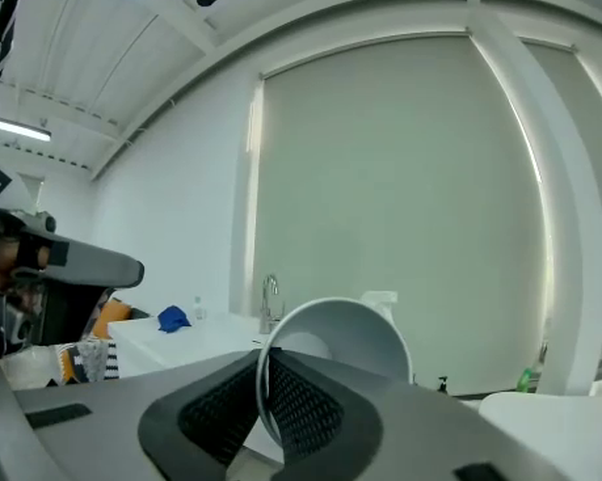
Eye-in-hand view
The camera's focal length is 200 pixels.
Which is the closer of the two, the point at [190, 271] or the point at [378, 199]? the point at [378, 199]
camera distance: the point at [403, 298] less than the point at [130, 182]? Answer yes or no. yes
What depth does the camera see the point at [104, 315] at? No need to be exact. 1.14 m
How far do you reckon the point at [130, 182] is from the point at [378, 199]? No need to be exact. 2.50 m
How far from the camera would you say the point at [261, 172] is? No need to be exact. 1.20 m
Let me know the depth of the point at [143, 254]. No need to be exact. 1.34 m
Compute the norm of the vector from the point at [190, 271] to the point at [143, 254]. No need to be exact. 0.71 m
